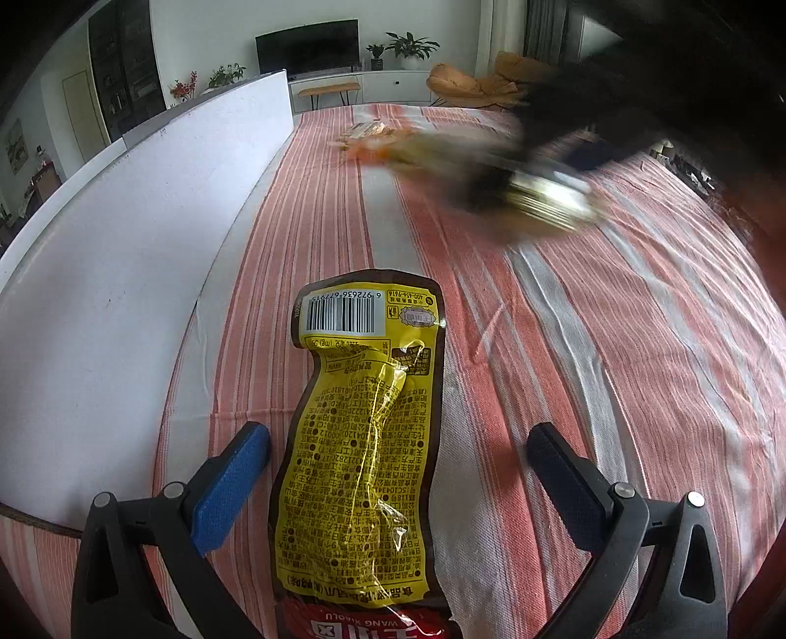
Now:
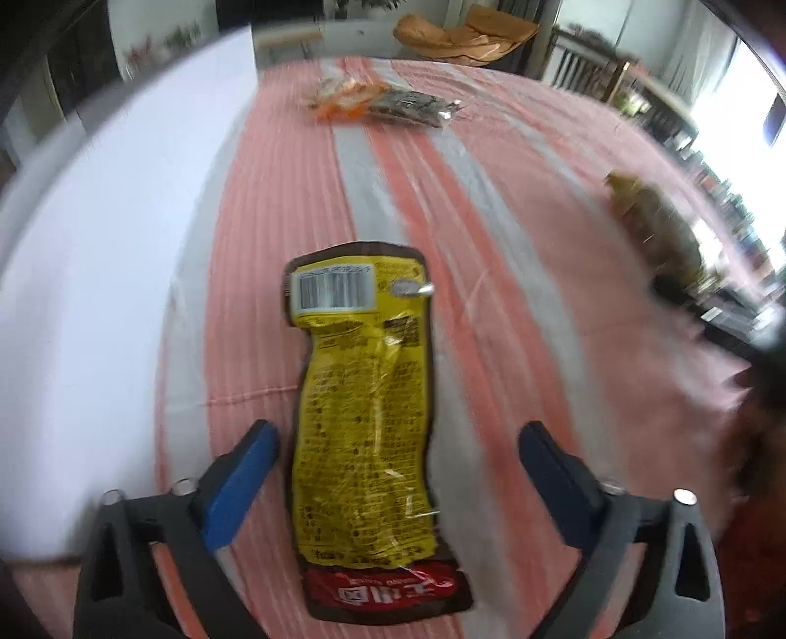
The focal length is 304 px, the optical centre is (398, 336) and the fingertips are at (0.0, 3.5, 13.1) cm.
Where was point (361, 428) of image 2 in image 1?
[356, 453]
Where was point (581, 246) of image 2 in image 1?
[608, 282]
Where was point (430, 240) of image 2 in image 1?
[449, 273]
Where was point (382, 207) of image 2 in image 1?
[403, 241]
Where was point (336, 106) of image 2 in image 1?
[364, 148]
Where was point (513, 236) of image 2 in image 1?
[536, 272]
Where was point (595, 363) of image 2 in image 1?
[621, 400]
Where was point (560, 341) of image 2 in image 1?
[581, 376]
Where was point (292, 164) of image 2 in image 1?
[319, 200]
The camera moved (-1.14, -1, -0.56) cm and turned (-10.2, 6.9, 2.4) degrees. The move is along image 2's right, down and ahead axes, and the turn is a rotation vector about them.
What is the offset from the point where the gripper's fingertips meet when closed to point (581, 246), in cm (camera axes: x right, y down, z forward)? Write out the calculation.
Same point in image 1: (608, 282)
Lens distortion: too large to triangulate
Depth ≈ 17.3 cm
Right of the camera ≈ 12.4 cm
Down from the camera ≈ -6.1 cm
From the fingertips = (right, down, depth) − fingertips = (12.4, -6.1, 17.3) − (0.0, 3.5, 13.1) = (12.4, -9.6, 4.2) cm
If I closed now, would that point be between the fingertips? no
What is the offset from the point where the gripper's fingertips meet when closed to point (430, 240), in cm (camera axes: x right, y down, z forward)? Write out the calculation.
Same point in image 1: (449, 273)
Lens distortion: too large to triangulate
Depth ≈ 15.8 cm
Right of the camera ≈ 1.7 cm
Down from the camera ≈ -5.2 cm
From the fingertips = (right, down, depth) − fingertips = (1.7, -5.2, 15.8) − (0.0, 3.5, 13.1) = (1.7, -8.7, 2.7) cm
If I closed now, would that point be between the fingertips? no
